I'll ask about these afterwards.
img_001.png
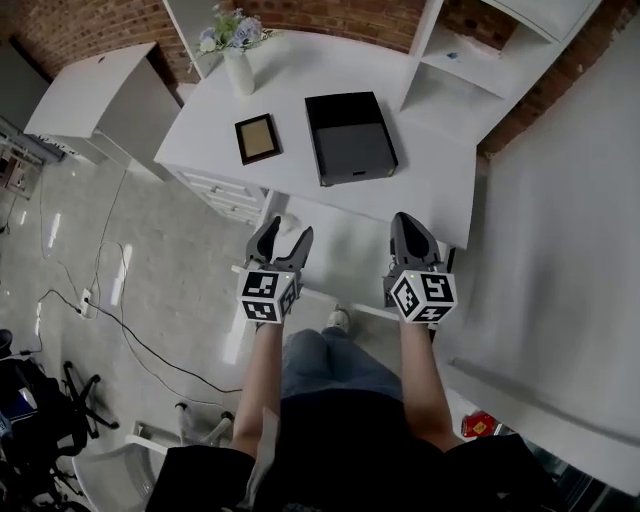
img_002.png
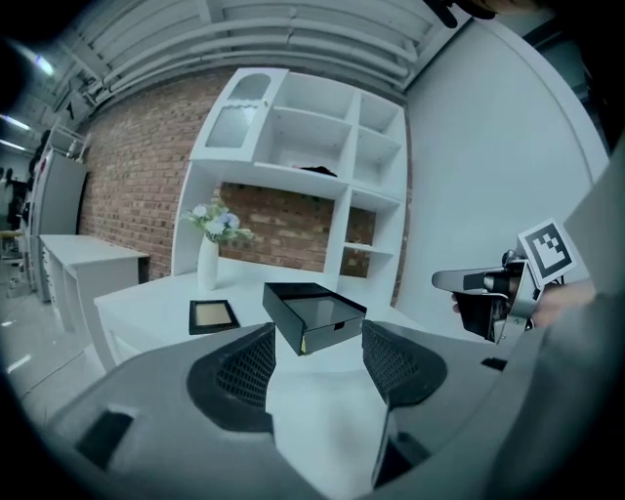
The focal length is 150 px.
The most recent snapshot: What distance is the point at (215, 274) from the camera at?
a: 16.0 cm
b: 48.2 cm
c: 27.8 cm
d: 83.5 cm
b
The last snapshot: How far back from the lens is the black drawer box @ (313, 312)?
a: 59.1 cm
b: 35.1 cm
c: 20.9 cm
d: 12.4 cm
b
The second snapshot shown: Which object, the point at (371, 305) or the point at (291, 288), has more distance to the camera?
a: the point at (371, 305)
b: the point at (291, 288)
a
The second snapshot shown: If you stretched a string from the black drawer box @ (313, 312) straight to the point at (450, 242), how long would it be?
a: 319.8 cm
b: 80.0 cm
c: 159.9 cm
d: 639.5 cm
b
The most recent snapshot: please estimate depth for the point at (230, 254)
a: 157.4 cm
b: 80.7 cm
b
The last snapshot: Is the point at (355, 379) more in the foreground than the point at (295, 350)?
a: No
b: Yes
b
